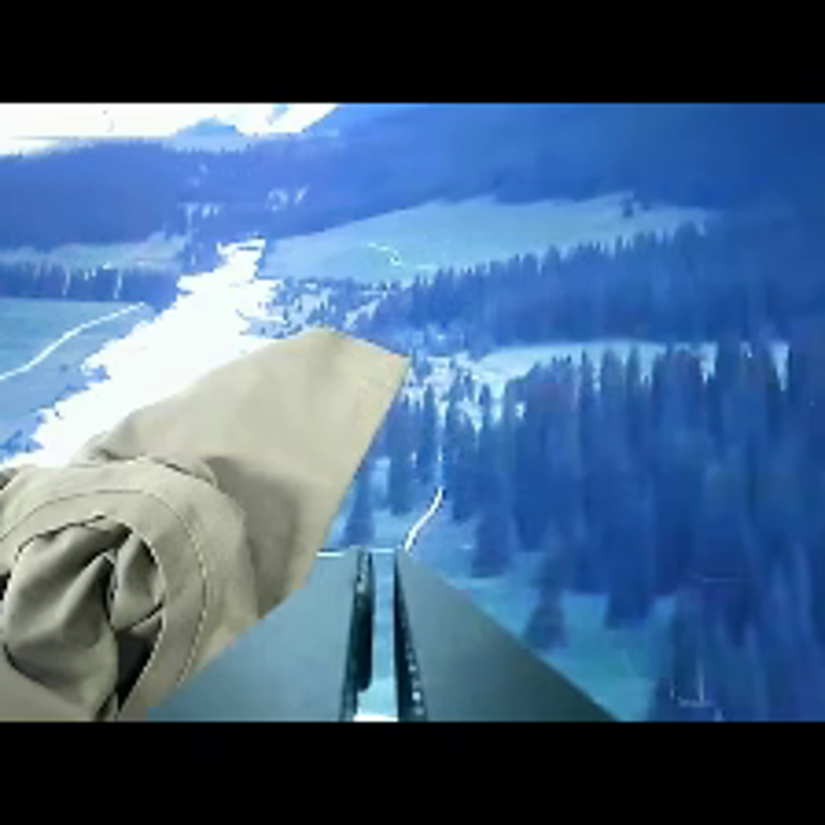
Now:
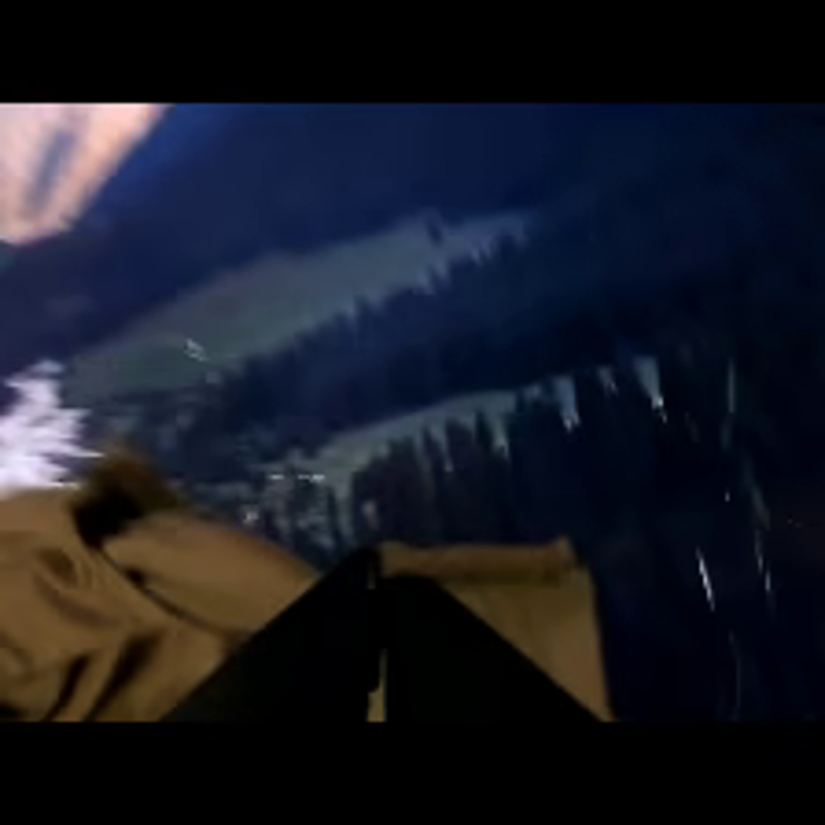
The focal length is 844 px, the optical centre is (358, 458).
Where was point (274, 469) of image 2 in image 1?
[440, 363]
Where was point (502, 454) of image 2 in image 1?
[645, 385]
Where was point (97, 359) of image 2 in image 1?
[306, 247]
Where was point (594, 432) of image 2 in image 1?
[729, 387]
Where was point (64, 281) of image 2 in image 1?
[298, 185]
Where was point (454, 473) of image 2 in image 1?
[601, 391]
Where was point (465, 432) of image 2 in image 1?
[618, 363]
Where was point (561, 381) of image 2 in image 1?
[709, 344]
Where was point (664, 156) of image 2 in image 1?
out of view
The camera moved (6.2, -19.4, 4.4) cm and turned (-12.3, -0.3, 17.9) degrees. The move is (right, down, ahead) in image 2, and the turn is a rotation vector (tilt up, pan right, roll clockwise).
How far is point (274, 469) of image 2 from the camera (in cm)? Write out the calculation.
Match in image 1: (440, 363)
Lens distortion: small
Corrected for the turn = (440, 363) rotated by (12.3, 0.3, -17.9) degrees = (385, 152)
Shift in y = 152 - 469 = -317 px
Pixels from centre = 152 - 458 = -306 px
Depth = (focal length * move down - pixels from centre * move ahead) / shift = (844 * (-19.4) - (-306) * 4.4) / (-317) = (-16373.6 - (-1346.4)) / (-317) = -15027.2 / (-317) = 47.4 cm
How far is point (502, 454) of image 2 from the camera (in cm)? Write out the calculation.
Match in image 1: (645, 385)
Lens distortion: small
Corrected for the turn = (645, 385) rotated by (12.3, 0.3, -17.9) degrees = (598, 106)
Shift in y = 106 - 454 = -348 px
Pixels from centre = 106 - 458 = -352 px
Depth = (focal length * move down - pixels from centre * move ahead) / shift = (844 * (-19.4) - (-352) * 4.4) / (-348) = (-16373.6 - (-1548.8)) / (-348) = -14824.8 / (-348) = 42.6 cm
